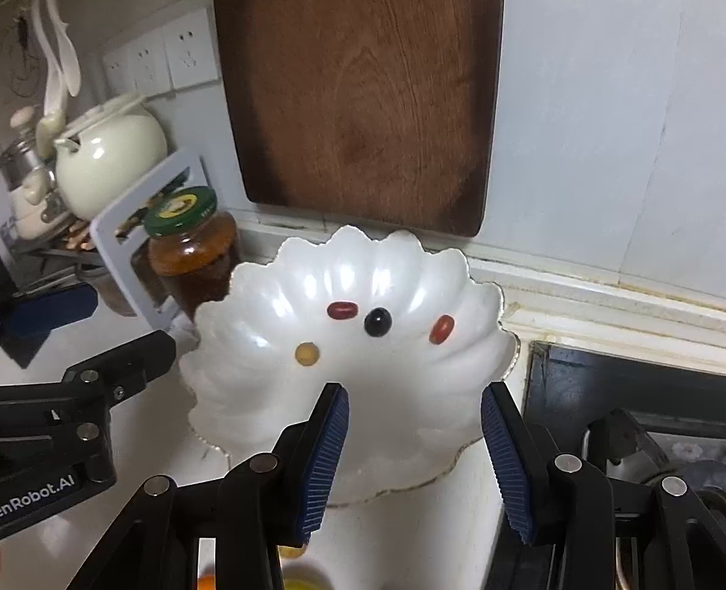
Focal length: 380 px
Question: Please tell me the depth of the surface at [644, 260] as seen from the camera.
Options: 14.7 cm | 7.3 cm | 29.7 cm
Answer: 29.7 cm

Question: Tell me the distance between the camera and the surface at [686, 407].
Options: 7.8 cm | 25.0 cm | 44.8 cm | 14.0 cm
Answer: 25.0 cm

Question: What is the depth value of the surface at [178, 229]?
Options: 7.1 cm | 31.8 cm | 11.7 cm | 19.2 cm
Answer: 31.8 cm

